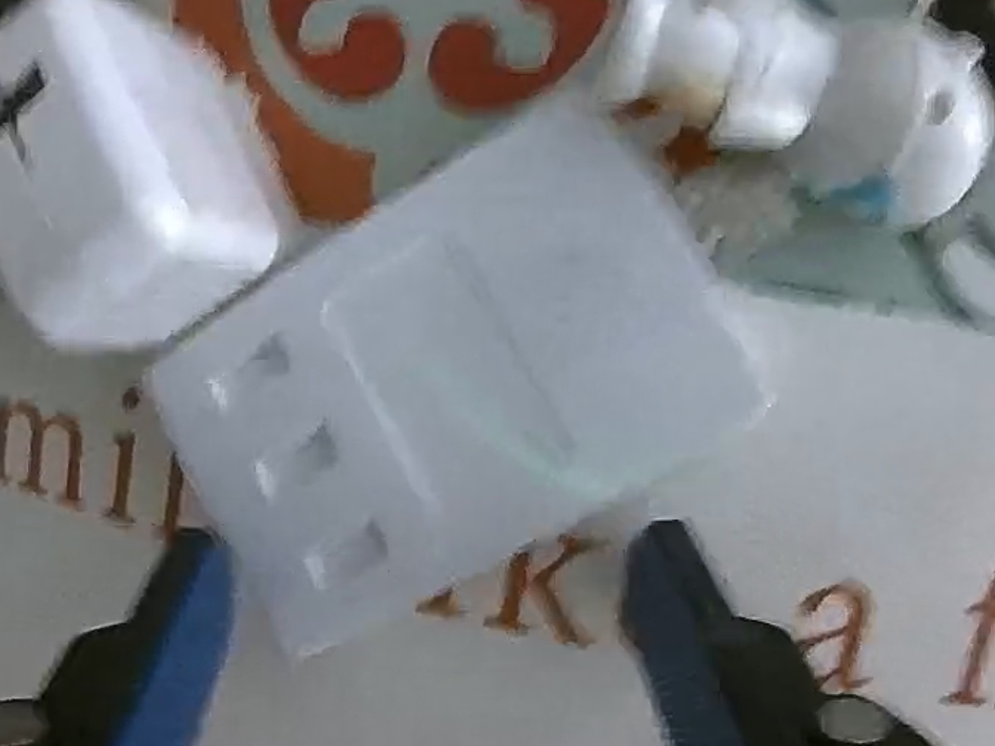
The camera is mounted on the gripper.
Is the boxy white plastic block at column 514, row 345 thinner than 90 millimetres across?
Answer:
yes
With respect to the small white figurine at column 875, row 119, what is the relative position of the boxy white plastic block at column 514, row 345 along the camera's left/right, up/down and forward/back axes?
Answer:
left: 40 millimetres; down: 26 millimetres; forward: 19 millimetres
